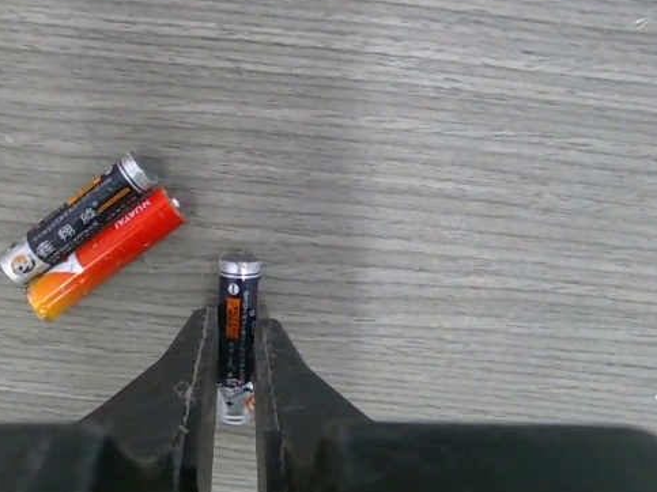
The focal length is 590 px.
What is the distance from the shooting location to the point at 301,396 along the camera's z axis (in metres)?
0.092

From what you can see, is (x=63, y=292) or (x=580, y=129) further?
(x=580, y=129)

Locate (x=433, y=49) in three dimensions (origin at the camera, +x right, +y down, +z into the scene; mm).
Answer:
(24, -47, 146)

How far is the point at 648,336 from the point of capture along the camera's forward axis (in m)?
0.165

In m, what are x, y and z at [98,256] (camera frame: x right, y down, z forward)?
(-0.054, 0.002, 0.133)

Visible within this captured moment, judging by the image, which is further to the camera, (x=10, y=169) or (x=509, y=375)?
(x=509, y=375)

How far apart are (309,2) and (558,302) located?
9.8 cm

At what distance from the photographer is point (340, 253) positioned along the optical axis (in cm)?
15.1

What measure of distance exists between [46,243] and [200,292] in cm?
3.9

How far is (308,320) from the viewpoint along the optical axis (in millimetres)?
152

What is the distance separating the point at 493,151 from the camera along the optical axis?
5.98 inches

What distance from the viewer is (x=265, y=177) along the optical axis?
145mm

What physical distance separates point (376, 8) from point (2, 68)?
0.296 ft

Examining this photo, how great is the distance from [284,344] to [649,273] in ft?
0.332

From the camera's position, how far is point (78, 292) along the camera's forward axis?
13.5 cm

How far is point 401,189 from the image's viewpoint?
0.493 ft

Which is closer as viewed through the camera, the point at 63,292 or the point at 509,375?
the point at 63,292

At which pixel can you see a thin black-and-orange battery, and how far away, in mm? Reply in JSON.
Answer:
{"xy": [238, 296], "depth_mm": 143}
